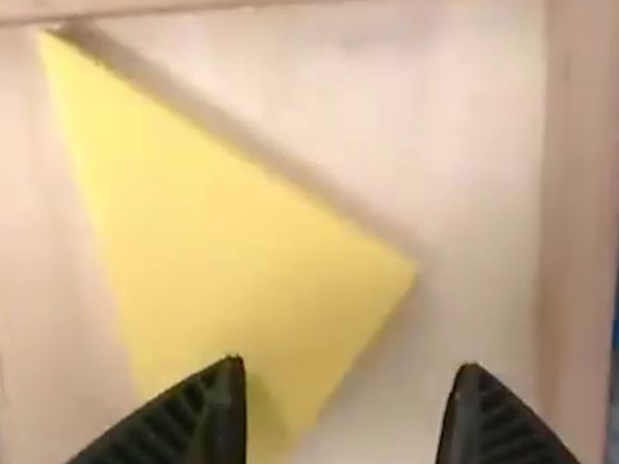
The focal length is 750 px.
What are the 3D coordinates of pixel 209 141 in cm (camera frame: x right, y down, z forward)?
(-1.7, -1.5, 12.9)

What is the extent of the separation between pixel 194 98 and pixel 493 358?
0.074 meters

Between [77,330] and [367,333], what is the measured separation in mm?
55

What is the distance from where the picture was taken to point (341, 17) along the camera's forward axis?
130 millimetres

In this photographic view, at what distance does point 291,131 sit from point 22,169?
0.160 feet

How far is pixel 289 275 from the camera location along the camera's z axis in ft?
0.441

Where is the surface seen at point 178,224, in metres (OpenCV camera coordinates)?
(-0.023, -0.001, 0.132)

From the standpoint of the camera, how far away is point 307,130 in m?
0.134

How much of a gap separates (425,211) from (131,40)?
0.060 meters

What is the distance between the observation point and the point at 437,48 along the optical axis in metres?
0.132

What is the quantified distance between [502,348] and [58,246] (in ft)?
0.280

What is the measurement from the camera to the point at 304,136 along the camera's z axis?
134 mm

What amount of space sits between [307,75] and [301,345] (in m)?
0.048

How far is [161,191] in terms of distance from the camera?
0.131 m

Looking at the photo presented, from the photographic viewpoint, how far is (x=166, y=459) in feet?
0.333

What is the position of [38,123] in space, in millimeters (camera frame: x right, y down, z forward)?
(-48, -19, 132)

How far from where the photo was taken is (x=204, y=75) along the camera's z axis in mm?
132

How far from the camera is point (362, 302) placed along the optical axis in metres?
0.135
